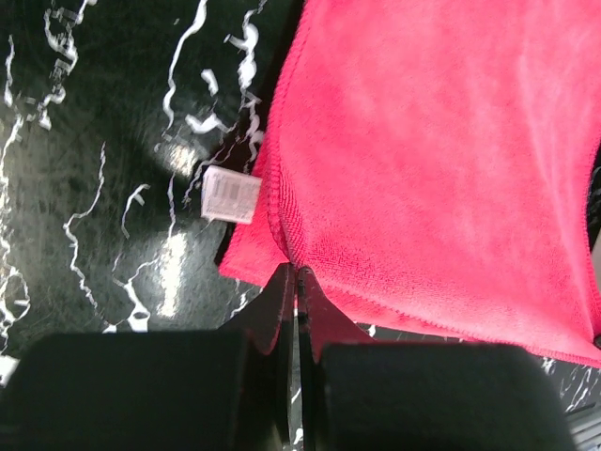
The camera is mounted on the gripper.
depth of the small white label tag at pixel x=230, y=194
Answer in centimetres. 19.7 cm or so.
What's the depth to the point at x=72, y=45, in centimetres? Its depth is about 14.9 cm.
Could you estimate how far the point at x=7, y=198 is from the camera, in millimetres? Its depth is about 154 mm.
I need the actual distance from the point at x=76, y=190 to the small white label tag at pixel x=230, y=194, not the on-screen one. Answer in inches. Best guess: 2.8 in.
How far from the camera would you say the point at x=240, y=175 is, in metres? Close to 0.196 m.
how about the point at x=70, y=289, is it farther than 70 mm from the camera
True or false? true
